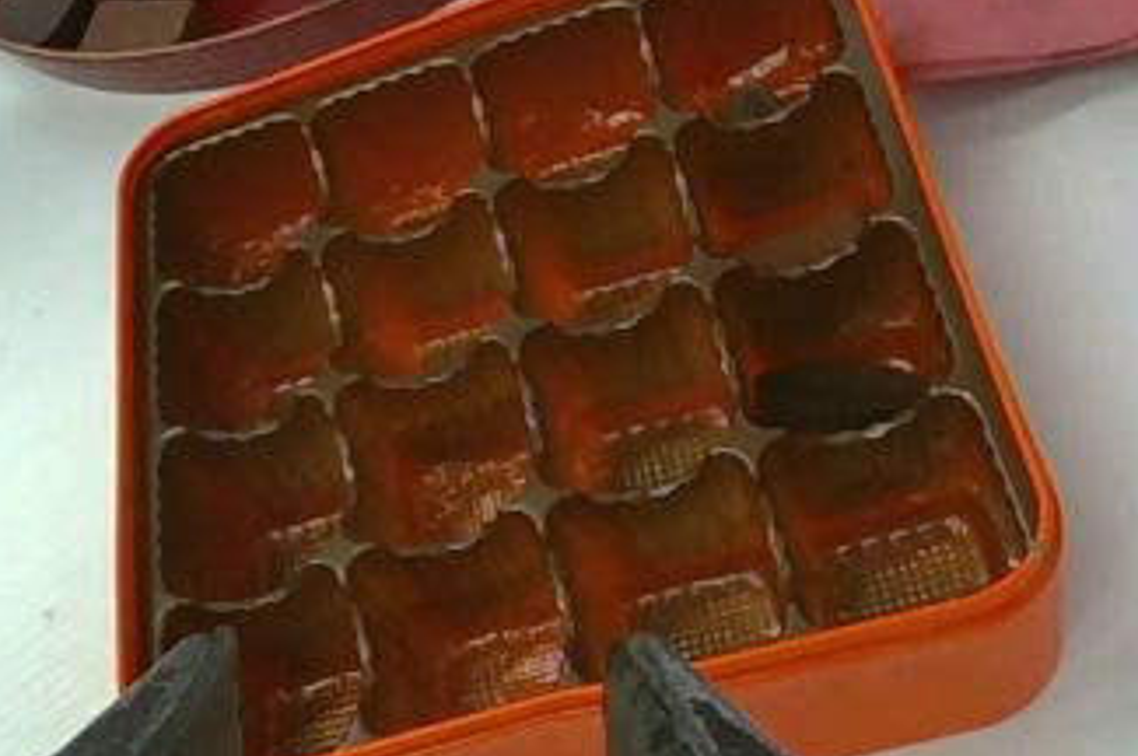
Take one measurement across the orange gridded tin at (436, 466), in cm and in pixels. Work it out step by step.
Actual size ≈ 18.1 cm
Edge pixels: (123, 577), (965, 280)
Size in the image = √((965 - 123)² + (577 - 280)²) = 893 px
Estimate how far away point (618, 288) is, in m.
0.359
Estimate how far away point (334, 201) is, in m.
0.378
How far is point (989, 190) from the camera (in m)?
0.359
